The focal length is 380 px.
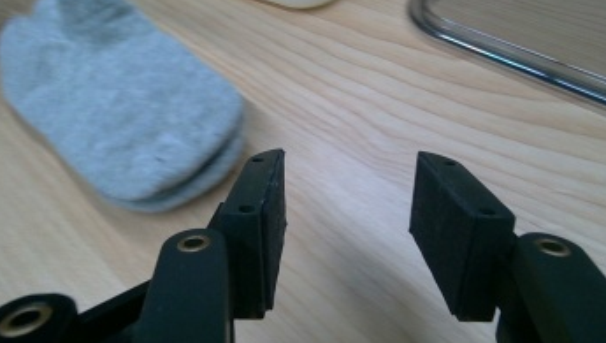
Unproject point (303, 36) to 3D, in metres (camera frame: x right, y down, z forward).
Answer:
(0.000, -0.073, 0.205)

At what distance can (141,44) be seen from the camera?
0.600ft

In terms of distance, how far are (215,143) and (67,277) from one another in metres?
0.077

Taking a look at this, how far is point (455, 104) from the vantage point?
0.163m

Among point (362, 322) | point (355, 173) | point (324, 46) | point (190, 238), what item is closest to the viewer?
point (190, 238)

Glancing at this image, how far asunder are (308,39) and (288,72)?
0.084 ft

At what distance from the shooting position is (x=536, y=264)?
6.1 centimetres

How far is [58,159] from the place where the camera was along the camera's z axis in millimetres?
186

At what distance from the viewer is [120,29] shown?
19.0 centimetres

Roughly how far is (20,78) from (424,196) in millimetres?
201

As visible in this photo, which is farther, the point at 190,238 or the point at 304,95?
the point at 304,95

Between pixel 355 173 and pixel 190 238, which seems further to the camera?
pixel 355 173

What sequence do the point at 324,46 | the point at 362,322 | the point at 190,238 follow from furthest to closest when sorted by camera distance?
the point at 324,46 → the point at 362,322 → the point at 190,238

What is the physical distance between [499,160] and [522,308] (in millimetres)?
97

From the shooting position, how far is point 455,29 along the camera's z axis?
0.607ft

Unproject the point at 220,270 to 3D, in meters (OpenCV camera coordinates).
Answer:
(-0.013, 0.016, 0.061)

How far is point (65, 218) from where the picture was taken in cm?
16.6

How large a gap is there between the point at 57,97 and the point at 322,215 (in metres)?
0.137

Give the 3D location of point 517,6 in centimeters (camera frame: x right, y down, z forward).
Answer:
(10.9, -8.4, 18.8)

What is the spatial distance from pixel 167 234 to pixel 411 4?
16.6cm

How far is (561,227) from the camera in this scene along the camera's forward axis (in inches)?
5.05

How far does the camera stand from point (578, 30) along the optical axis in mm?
173

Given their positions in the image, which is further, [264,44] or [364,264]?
[264,44]
